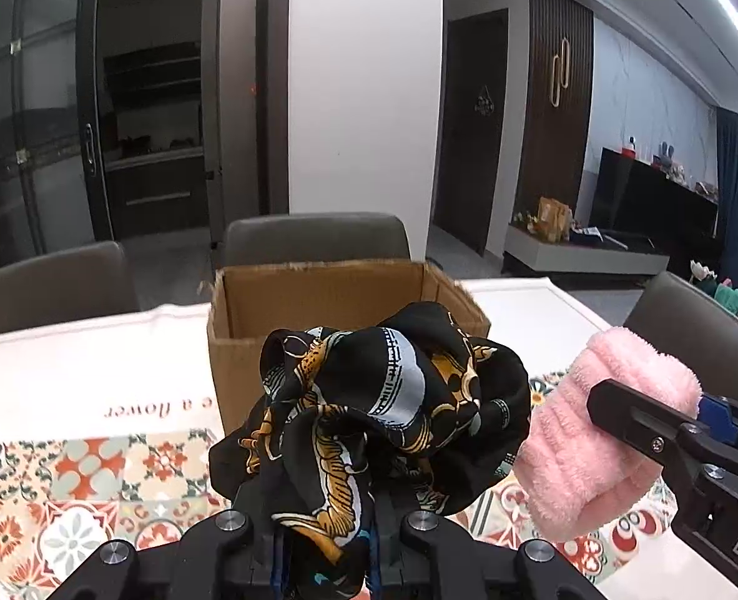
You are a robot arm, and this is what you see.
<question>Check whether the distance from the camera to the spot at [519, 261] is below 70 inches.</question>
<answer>No.</answer>
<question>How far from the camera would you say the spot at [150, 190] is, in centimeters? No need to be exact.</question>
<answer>282 centimeters.</answer>
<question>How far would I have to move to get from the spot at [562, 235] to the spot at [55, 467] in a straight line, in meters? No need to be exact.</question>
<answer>2.82 meters.</answer>
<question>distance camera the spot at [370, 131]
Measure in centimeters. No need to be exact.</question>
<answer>136 centimeters.</answer>
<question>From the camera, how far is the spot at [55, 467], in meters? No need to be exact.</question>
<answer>0.28 meters.</answer>
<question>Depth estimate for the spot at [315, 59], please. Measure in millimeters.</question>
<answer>1174 millimeters.</answer>
